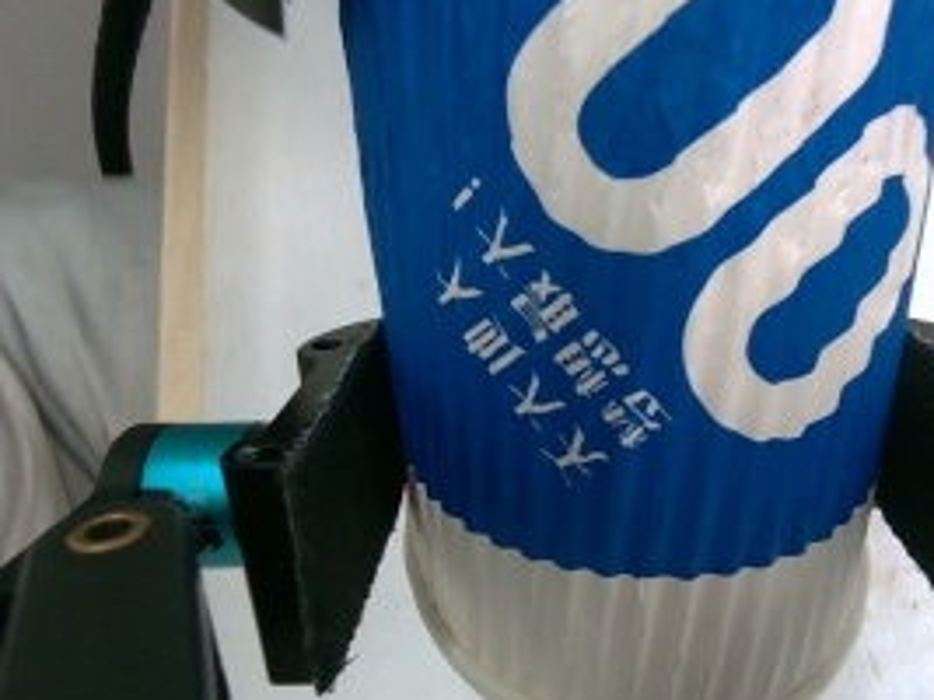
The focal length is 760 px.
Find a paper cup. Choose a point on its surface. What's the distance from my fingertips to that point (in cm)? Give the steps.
Where the fingertips would meet: at (633, 456), depth: about 11.2 cm
Paper cup: at (648, 155), depth: about 6.8 cm
Ahead = object depth - fingertip depth = 6.8 - 11.2 = -4.4 cm
Right of the fingertips: about -0.2 cm
Down from the fingertips: about -2.9 cm
Straight-line distance = sqrt(ahead^2 + right^2 + down^2) = sqrt((-4.4)^2 + (-0.2)^2 + (-2.9)^2) = 5.3 cm
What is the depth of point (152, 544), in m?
0.069
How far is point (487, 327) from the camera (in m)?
0.078
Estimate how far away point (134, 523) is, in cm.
7.2
